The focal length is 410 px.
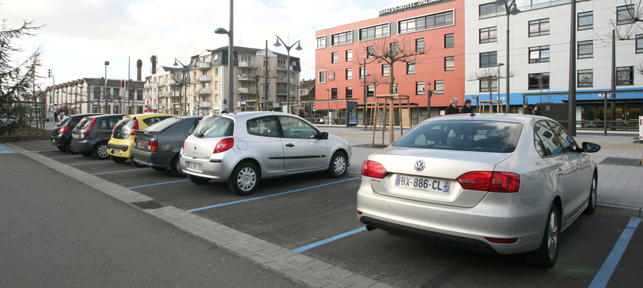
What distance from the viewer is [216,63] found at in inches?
3137

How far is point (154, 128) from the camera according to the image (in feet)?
31.0

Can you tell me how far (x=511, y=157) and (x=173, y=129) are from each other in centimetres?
768

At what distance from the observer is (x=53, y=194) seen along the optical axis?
7656 mm

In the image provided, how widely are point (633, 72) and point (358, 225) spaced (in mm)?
43669

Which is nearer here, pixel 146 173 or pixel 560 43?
pixel 146 173

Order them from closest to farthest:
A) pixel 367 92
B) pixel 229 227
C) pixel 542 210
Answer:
1. pixel 542 210
2. pixel 229 227
3. pixel 367 92

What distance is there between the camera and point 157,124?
9719mm

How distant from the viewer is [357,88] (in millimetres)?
56875

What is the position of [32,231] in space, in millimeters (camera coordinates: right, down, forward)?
(-3667, 1109, 5246)

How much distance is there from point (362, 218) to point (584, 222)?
3464 millimetres

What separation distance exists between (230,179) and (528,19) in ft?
148

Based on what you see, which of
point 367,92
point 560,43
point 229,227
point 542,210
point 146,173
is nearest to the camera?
point 542,210

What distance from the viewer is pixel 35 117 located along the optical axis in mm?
24812

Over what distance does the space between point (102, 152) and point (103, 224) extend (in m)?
9.01

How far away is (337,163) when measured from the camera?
362 inches

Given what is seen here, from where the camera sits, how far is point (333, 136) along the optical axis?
9344 millimetres

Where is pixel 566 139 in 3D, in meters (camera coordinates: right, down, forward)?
(3.10, -0.05, 5.22)

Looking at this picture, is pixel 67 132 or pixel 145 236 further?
pixel 67 132

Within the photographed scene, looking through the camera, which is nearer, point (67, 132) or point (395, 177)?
point (395, 177)

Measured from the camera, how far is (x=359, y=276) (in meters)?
3.77

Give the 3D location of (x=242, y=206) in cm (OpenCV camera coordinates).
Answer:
(-126, 101, 664)

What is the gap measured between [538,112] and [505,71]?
28573 mm
